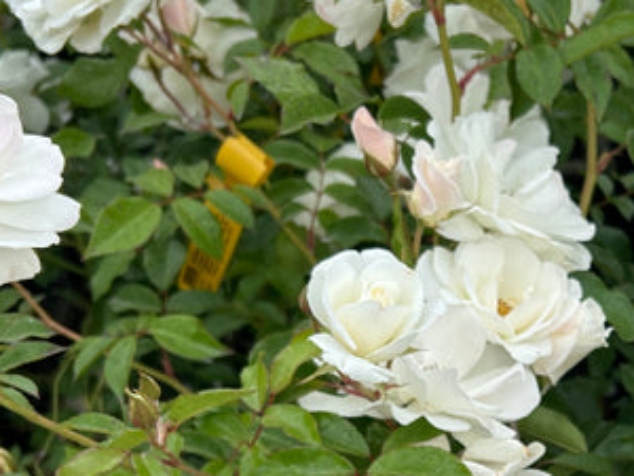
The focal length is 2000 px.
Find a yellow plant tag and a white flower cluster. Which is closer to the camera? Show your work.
Yellow plant tag: at (235, 174), depth: about 66.3 cm
White flower cluster: at (463, 337), depth: about 54.6 cm
Comparison: 54.6 < 66.3
Closer to the camera: white flower cluster
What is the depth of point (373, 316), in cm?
52.0
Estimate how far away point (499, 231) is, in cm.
57.4
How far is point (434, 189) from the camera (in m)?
0.551
